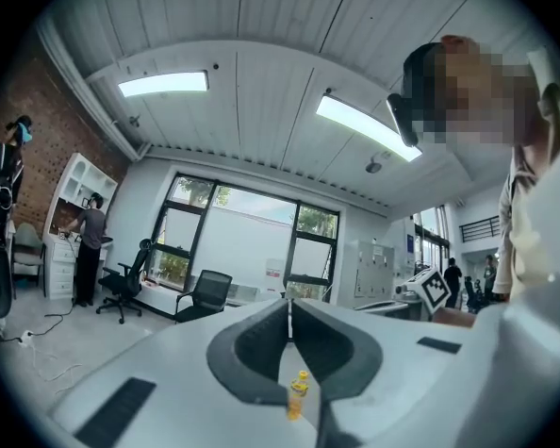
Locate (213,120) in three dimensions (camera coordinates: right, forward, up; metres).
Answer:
(-0.946, 1.674, 1.458)

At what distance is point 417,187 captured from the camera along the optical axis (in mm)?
1905

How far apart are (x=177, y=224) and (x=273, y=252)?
6.299ft

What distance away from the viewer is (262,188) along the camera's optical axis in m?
2.662

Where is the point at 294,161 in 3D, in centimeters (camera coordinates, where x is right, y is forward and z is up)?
(23.6, 225.8, 103.6)

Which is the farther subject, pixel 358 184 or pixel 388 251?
pixel 358 184

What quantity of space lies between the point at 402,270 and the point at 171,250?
470.3 centimetres

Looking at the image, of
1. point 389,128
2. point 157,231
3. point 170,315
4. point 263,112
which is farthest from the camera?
point 157,231

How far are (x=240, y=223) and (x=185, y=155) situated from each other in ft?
5.603

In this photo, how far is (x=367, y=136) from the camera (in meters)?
1.090

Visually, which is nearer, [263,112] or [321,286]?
[263,112]

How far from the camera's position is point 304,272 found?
252.1 centimetres

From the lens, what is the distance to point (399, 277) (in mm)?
2389

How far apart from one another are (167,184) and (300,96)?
9.010 feet

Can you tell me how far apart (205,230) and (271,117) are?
211.9cm

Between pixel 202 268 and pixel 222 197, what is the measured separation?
1358 mm

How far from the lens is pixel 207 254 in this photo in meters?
2.363

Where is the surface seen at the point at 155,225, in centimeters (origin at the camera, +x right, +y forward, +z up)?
(-238.4, 226.2, -2.5)

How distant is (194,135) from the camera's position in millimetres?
1975

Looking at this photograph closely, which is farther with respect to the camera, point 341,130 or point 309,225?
point 309,225

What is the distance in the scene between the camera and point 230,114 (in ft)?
5.164

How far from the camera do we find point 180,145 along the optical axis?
2230 millimetres

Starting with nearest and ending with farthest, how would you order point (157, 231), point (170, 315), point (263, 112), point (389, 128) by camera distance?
1. point (389, 128)
2. point (263, 112)
3. point (170, 315)
4. point (157, 231)
